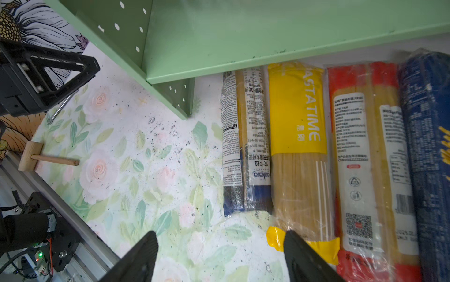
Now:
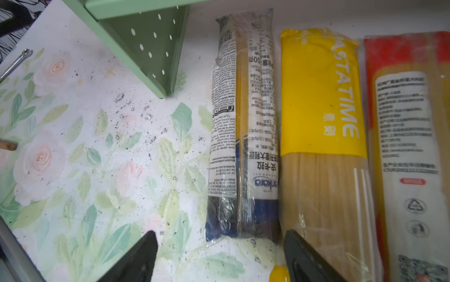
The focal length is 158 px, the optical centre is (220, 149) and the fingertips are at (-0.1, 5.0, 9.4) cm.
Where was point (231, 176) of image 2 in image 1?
[238, 172]
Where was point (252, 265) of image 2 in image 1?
[256, 230]
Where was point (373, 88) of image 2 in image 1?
[332, 104]
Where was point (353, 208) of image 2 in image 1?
[316, 186]
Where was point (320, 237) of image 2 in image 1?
[295, 205]
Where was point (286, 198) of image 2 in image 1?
[275, 183]
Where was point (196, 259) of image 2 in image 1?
[218, 230]
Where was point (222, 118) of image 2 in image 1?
[229, 133]
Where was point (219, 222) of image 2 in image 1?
[232, 202]
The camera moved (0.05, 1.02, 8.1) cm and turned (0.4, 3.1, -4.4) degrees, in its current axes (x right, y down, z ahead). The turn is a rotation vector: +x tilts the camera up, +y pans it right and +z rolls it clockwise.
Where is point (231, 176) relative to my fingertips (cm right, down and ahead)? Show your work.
Same point in image 1: (238, 172)
Lens distortion: small
With the camera's turn undone = (238, 172) rotated by (-0.4, -3.1, 4.4) degrees = (228, 174)
Disparity in x = 228 − 231 = -3 px, too small to triangulate
Depth ≈ 15.5 cm
Right of the camera ≈ 1.1 cm
Down from the camera ≈ 2.5 cm
Offset = (right, down, depth) − fingertips = (1.1, 2.5, 15.5) − (-0.1, 5.0, 9.4) = (1.2, -2.5, 6.1) cm
If I closed now, would that point be between the fingertips? no
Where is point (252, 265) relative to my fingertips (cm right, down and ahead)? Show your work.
Same point in image 1: (256, 230)
Lens distortion: small
With the camera's turn undone = (256, 230) rotated by (-0.4, -3.1, 4.4) degrees = (241, 233)
Disparity in y = 233 − 265 = -32 px
Pixels from centre = 233 − 149 = 84 px
Depth = (focal length × move down − pixels from centre × move ahead) ÷ disparity = (158 × 1.02 − 84 × 8.1) ÷ (-32) = (161.16 − 680.4) ÷ (-32) = -519.24 ÷ (-32) = 16.2 cm
Right of the camera ≈ 3.3 cm
Down from the camera ≈ 11.1 cm
Offset = (right, down, depth) − fingertips = (3.3, 11.1, 16.2) − (-0.1, 5.0, 9.4) = (3.4, 6.1, 6.8) cm
If I closed now, would that point be between the fingertips? no
